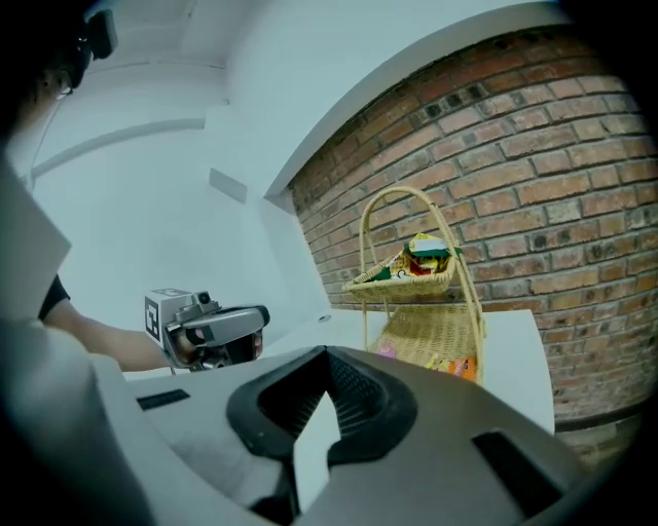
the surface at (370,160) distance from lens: 45.1 cm.
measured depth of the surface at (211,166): 59.7 cm.
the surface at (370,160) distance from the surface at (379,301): 52.7 cm.
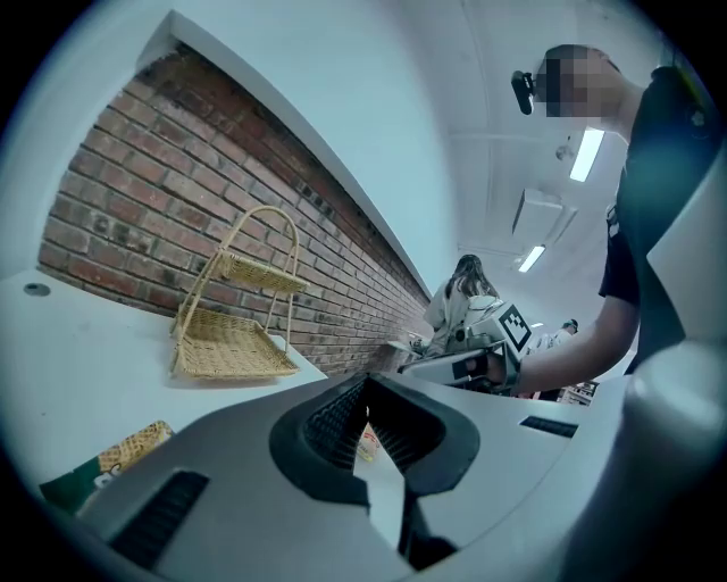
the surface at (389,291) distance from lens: 142.6 cm.
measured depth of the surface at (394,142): 74.1 cm.
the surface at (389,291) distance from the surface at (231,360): 124.6 cm.
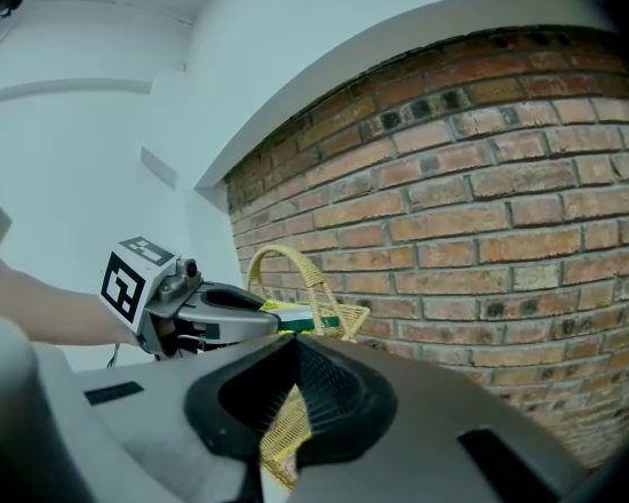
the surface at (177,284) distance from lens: 15.0 cm.
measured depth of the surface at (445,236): 29.7 cm.
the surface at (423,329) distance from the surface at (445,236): 21.0 cm.
